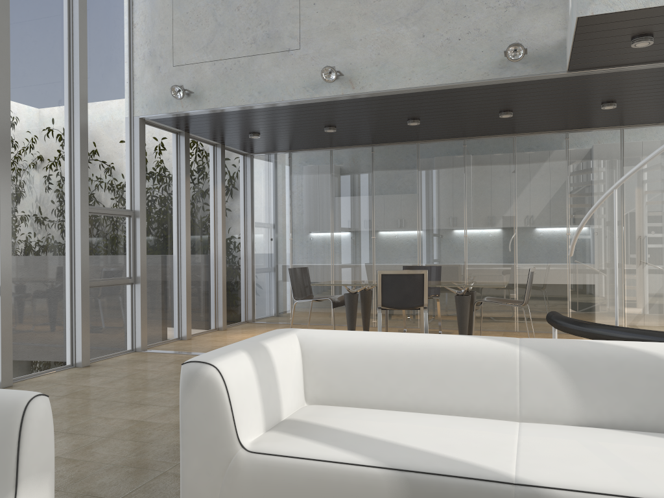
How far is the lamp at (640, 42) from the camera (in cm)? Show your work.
Edges: (630, 44), (653, 39)
Physical size ≈ 17.9 cm
Size in the image = sqrt((653 - 630)^2 + (44 - 39)^2) = 24 px
Focal length ≈ 580 px
Distance from the camera = focal length * physical size / size in the image = 580 * 17.9 / 24 = 432.6 cm
